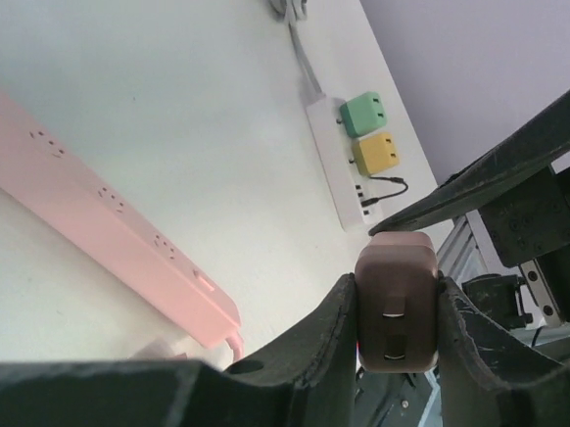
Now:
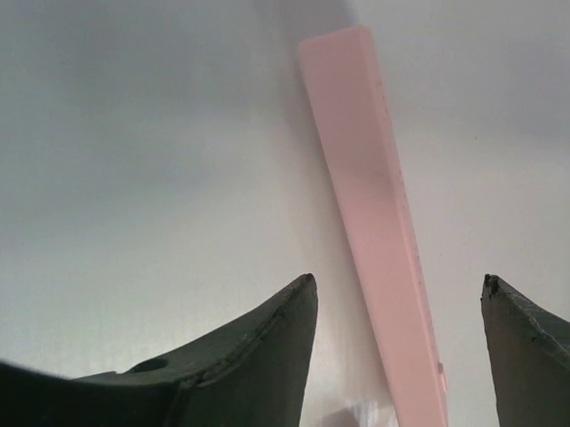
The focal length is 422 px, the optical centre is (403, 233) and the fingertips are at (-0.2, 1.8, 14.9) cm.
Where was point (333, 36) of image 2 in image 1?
out of view
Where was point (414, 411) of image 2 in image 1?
[195, 319]
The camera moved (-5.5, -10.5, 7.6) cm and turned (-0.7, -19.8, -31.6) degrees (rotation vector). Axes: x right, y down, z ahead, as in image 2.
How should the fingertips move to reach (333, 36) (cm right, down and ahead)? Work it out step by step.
Same point in image 1: out of view, so can't triangulate
Depth: about 17.2 cm
Right of the camera = (x - centre x) * depth / focal length = (333 - 403) * 17.2 / 422 = -2.9 cm
Down from the camera = (y - centre y) * depth / focal length = (36 - 233) * 17.2 / 422 = -8.0 cm
From the fingertips = (right, down, depth) - fingertips = (-2.9, -8.0, 17.2) - (-0.2, 1.8, 14.9) = (-2.7, -9.8, 2.3) cm
If I closed now, would that point be between the fingertips? no
